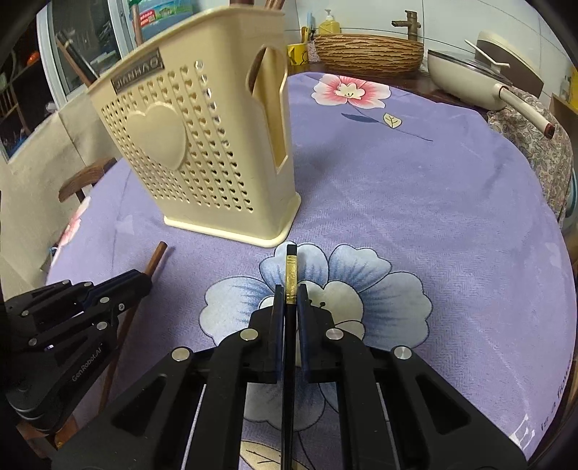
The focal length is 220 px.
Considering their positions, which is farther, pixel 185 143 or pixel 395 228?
pixel 395 228

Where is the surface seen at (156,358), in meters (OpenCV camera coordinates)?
(-0.093, 0.088, 0.118)

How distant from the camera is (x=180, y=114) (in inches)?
3.65

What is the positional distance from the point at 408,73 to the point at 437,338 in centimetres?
74.6

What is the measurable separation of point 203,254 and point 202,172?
72mm

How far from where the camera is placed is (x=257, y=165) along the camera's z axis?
4.58 inches

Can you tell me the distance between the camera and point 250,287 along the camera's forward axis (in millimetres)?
149

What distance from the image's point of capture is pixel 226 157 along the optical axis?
0.112 metres

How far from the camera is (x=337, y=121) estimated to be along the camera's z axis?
0.296 metres

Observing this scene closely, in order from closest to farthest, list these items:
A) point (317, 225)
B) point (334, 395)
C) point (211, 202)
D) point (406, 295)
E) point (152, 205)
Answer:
point (334, 395) < point (406, 295) < point (211, 202) < point (317, 225) < point (152, 205)

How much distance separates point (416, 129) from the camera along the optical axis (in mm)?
258

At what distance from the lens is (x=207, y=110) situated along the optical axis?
3.47 inches

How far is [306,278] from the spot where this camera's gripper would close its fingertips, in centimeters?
2.2

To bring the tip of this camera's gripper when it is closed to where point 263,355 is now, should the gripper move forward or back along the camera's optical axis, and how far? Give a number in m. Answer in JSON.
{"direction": "back", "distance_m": 0.059}

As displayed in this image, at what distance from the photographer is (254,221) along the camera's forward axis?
15.3 cm

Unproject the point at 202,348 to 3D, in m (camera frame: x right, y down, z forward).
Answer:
(-0.056, 0.075, 0.123)

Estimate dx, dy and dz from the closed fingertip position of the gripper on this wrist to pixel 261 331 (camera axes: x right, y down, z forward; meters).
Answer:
(-0.012, 0.003, -0.046)

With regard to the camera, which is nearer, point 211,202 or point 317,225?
point 211,202

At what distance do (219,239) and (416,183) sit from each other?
0.192 metres

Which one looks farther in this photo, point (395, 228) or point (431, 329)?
point (395, 228)

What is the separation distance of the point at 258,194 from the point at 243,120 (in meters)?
0.049

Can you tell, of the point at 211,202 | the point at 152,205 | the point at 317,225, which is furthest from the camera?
the point at 152,205

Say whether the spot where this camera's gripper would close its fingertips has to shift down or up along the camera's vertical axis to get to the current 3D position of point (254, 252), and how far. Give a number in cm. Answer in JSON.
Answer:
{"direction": "up", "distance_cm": 2.2}

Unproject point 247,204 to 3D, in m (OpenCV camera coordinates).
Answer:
(-0.027, -0.018, 0.141)

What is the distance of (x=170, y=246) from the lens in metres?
0.183

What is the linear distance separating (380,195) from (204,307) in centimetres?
17.1

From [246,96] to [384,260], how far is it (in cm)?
13.3
